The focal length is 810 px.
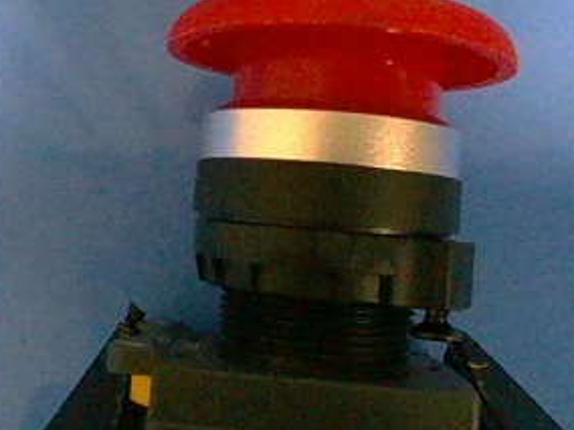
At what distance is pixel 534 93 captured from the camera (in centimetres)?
11.8

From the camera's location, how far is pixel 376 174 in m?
0.080

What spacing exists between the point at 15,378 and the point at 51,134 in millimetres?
34

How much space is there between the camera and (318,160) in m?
0.079

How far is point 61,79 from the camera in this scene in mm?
112

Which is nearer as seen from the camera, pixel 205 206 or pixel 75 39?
pixel 205 206

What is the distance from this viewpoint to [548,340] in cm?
11.6

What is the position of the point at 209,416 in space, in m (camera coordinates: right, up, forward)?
(-0.007, -0.019, 0.076)

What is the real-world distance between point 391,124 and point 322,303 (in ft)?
0.062

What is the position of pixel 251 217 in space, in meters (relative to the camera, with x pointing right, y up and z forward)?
(-0.004, 0.000, 0.081)

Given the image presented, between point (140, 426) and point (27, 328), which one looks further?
point (27, 328)

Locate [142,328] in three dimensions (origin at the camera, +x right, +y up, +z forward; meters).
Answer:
(-0.018, -0.014, 0.098)

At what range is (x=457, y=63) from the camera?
0.277 feet

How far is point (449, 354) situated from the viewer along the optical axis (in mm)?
97

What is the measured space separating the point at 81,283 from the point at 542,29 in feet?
0.247

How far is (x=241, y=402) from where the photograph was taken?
76 mm

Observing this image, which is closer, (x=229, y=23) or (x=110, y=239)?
(x=229, y=23)

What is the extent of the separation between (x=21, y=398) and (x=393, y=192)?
0.061 m

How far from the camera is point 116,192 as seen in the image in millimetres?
111
